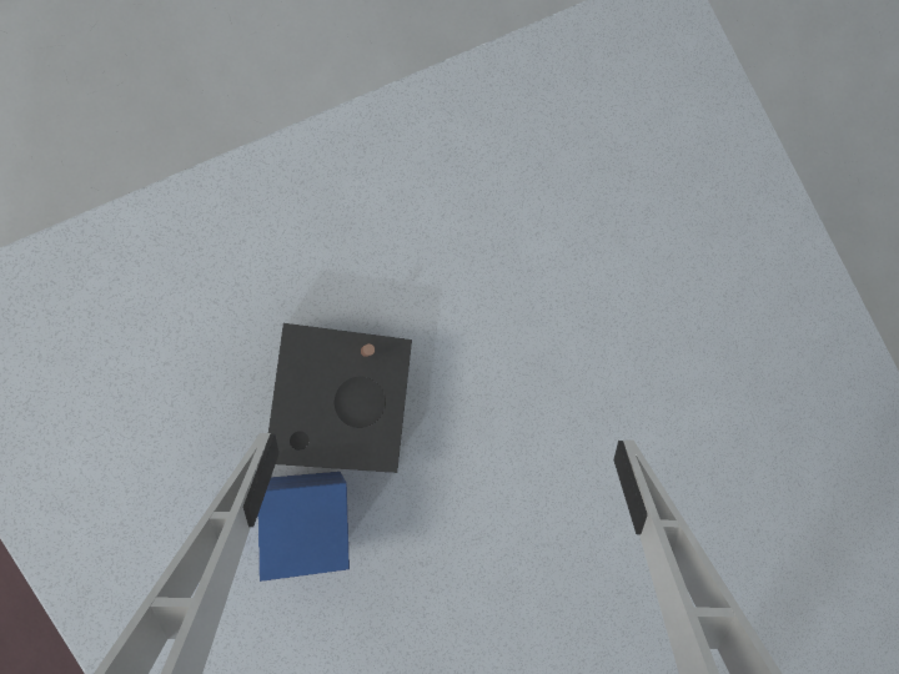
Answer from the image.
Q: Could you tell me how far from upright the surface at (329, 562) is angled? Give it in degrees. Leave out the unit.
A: 90
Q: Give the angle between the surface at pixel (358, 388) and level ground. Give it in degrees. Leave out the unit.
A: 0
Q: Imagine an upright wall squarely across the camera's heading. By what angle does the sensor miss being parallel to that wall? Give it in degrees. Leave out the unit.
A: 74
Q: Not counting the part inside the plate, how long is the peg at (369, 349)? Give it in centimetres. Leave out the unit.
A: 2
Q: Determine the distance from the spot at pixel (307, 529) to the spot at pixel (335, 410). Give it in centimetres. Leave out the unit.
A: 8
